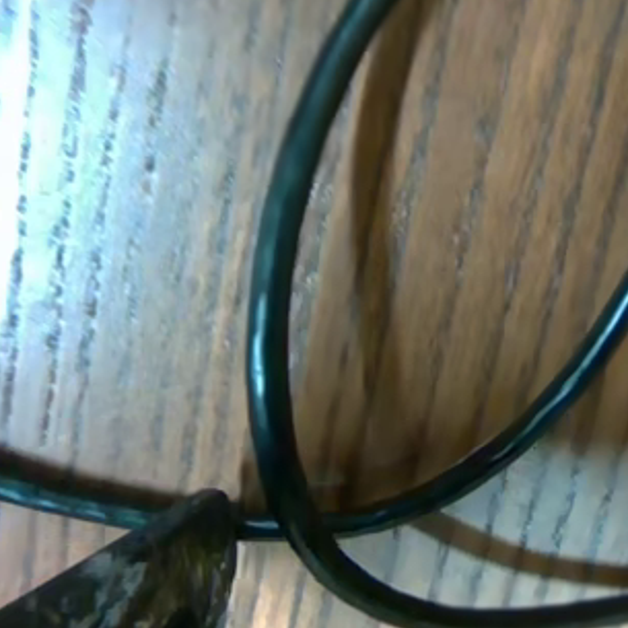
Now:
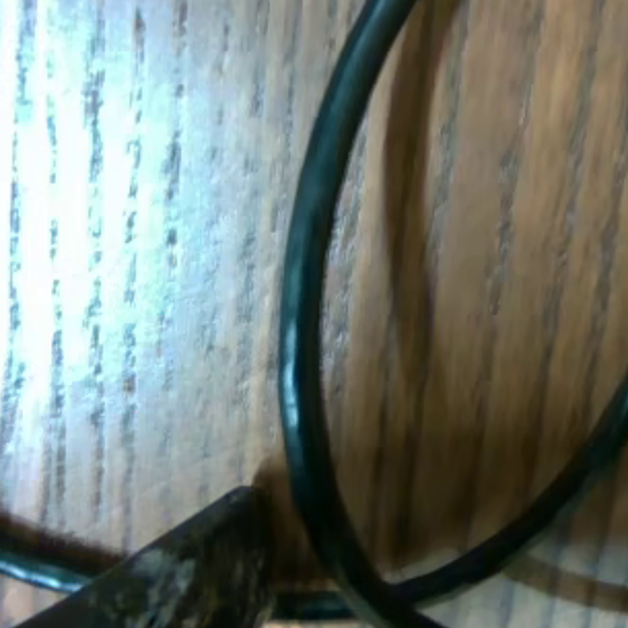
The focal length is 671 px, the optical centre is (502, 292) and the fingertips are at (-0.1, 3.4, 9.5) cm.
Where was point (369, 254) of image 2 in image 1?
[344, 201]
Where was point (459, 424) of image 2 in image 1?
[415, 372]
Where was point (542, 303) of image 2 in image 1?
[505, 261]
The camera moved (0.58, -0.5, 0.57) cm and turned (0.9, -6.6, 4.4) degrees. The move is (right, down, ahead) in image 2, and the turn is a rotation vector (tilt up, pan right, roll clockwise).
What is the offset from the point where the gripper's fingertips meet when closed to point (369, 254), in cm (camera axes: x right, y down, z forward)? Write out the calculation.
In image 1: (344, 201)
Lens distortion: small
With the camera's turn undone = (344, 201) rotated by (-0.9, 6.6, -4.4) degrees = (418, 223)
Disparity in x = 418 − 369 = 49 px
Pixels from centre = 418 − 502 = -84 px
Depth = (focal length × move right − pixels from centre × move ahead) / disparity = (671 × 0.58 − (-84) × 0.57) / 49 = (389.18 − (-47.88)) / 49 = 437.06 / 49 = 8.9 cm
Right of the camera = (x − centre x) × depth / focal length = (369 − 502) × 8.9 / 671 = -1.8 cm
Down from the camera = (y − centre y) × depth / focal length = (254 − 292) × 8.9 / 671 = -0.5 cm
From the fingertips = (right, down, depth) − fingertips = (-1.8, -0.5, 8.9) − (-0.1, 3.4, 9.5) = (-1.7, -3.9, -0.6) cm
Between the fingers? no
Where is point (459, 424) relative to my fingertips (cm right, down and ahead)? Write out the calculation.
In image 1: (415, 372)
Lens distortion: small
With the camera's turn undone = (415, 372) rotated by (-0.9, 6.6, -4.4) degrees = (499, 386)
Disparity in x = 499 − 459 = 40 px
Pixels from centre = 499 − 502 = -3 px
Depth = (focal length × move right − pixels from centre × move ahead) / disparity = (671 × 0.58 − (-3) × 0.57) / 40 = (389.18 − (-1.71)) / 40 = 390.89 / 40 = 9.8 cm
Right of the camera = (x − centre x) × depth / focal length = (459 − 502) × 9.8 / 671 = -0.6 cm
Down from the camera = (y − centre y) × depth / focal length = (424 − 292) × 9.8 / 671 = 1.9 cm
From the fingertips = (right, down, depth) − fingertips = (-0.6, 1.9, 9.8) − (-0.1, 3.4, 9.5) = (-0.5, -1.5, 0.3) cm
Between the fingers? maybe
